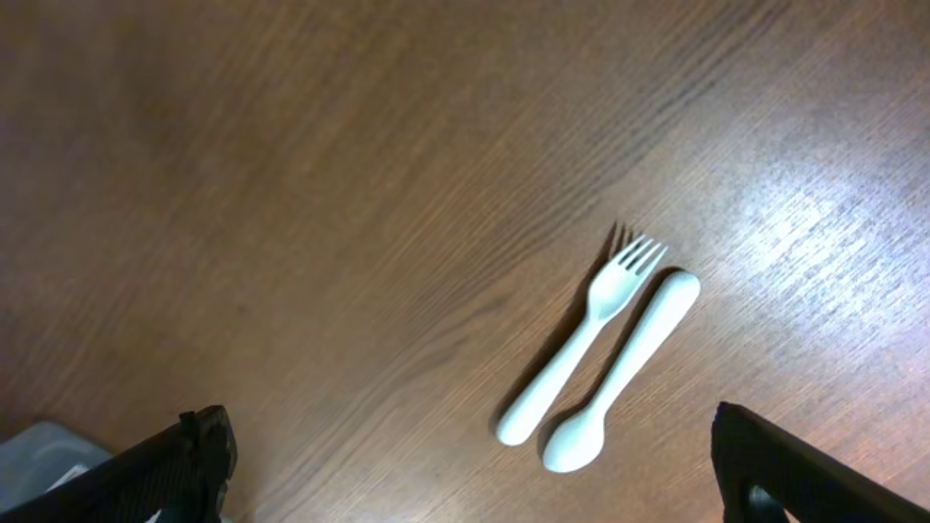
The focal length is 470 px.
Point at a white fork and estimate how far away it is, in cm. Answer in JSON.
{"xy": [618, 281], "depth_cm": 27.0}
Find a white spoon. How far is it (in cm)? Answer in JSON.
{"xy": [576, 443], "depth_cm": 30.4}
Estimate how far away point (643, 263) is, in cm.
26.9
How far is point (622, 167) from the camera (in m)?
0.254
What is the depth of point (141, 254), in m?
0.275
